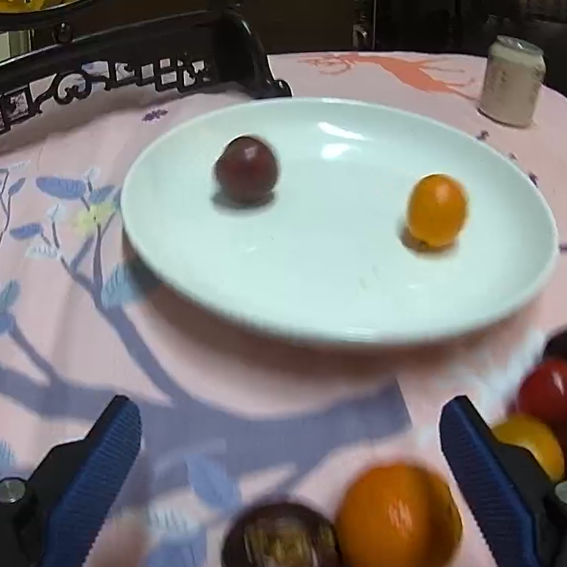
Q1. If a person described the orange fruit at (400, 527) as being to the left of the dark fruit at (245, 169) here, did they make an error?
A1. yes

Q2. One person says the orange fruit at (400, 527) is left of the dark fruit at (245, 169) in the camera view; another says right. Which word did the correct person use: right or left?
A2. right

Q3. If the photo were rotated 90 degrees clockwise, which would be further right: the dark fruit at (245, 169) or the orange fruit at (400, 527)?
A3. the dark fruit

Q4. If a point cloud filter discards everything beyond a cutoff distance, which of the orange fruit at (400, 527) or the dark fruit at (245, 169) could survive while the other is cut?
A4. the orange fruit

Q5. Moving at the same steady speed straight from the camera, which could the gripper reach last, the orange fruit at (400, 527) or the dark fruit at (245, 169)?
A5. the dark fruit

